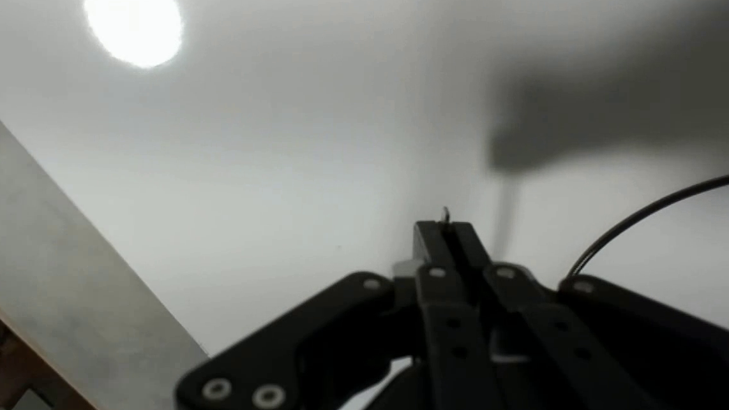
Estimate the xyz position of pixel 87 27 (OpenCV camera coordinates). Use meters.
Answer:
(-0.116, -0.075, 0.197)

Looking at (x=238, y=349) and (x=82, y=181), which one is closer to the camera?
(x=238, y=349)

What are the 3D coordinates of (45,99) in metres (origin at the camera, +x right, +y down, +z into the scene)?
(-0.146, -0.048, 0.214)

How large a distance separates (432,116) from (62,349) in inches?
10.93

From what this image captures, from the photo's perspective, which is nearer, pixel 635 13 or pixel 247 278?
pixel 635 13

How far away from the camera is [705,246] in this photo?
0.783 feet

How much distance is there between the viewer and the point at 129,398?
12.82 inches

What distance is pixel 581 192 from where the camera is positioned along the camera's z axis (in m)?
0.23

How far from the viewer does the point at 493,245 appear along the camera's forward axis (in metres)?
0.24

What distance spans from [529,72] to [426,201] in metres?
0.08

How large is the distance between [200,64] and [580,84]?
16.4cm

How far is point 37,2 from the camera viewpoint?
0.19 metres

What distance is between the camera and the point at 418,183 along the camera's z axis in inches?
8.99

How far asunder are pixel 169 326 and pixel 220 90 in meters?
0.16

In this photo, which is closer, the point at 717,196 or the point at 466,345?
the point at 466,345

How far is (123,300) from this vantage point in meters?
0.28

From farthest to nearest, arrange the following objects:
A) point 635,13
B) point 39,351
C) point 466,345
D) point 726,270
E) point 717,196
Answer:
point 39,351 → point 726,270 → point 717,196 → point 635,13 → point 466,345

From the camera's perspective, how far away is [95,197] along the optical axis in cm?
24.0

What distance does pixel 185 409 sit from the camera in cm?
7.9

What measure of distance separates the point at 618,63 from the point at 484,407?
175 millimetres

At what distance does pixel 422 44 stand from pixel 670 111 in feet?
0.37

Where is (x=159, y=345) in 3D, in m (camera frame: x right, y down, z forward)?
(-0.130, 0.089, 0.297)

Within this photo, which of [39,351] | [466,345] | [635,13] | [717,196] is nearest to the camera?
[466,345]
